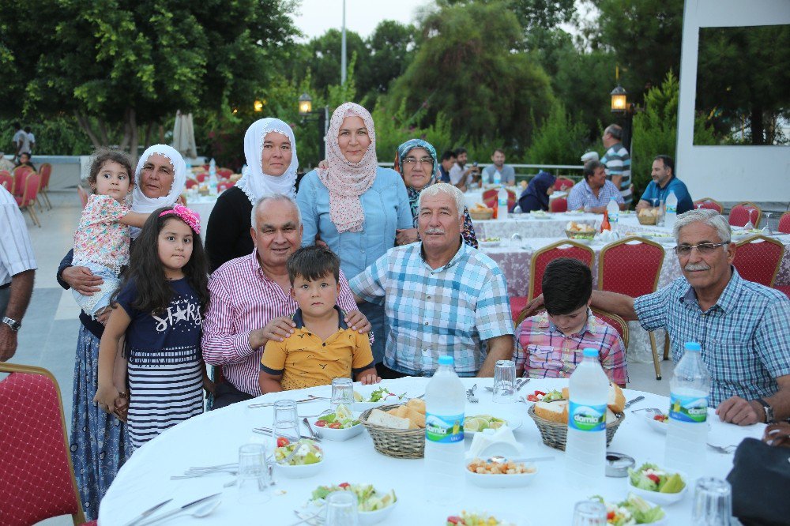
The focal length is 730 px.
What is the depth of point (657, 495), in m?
1.620
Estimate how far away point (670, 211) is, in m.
7.230
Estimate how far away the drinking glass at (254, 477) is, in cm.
169.8
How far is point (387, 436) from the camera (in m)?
1.887
